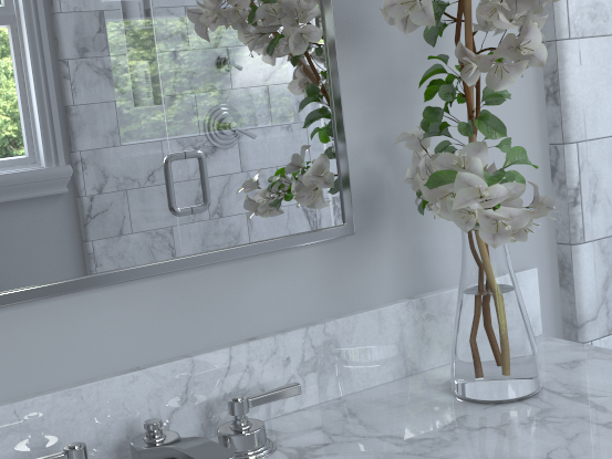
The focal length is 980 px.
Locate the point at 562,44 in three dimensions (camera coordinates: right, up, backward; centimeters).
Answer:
(40, 29, -152)

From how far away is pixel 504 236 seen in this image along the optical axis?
111 centimetres

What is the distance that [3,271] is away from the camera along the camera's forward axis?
1.09 meters

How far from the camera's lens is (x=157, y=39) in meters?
1.17

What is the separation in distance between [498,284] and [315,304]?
0.25m

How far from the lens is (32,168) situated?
1102 mm

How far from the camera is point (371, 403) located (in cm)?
132

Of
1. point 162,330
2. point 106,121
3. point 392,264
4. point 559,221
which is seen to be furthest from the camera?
point 559,221

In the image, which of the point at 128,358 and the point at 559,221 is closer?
the point at 128,358

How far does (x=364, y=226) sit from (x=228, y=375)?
11.6 inches

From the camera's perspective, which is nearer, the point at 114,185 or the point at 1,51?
the point at 1,51

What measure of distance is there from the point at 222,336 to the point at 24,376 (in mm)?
260

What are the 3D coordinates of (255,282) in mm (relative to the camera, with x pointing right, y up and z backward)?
(-67, -70, -1298)

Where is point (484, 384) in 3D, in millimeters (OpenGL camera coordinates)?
(229, -199, -1266)

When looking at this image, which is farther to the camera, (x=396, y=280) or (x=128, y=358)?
(x=396, y=280)

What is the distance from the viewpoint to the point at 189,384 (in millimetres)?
1233

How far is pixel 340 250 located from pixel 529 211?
0.34m

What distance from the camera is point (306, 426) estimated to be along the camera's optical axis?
126 centimetres

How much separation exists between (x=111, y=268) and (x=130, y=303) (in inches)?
2.5

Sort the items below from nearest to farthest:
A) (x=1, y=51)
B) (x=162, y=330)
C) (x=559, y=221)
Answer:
(x=1, y=51), (x=162, y=330), (x=559, y=221)

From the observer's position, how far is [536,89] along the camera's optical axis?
1553mm

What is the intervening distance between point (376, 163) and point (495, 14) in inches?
12.8

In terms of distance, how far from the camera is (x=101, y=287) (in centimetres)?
115
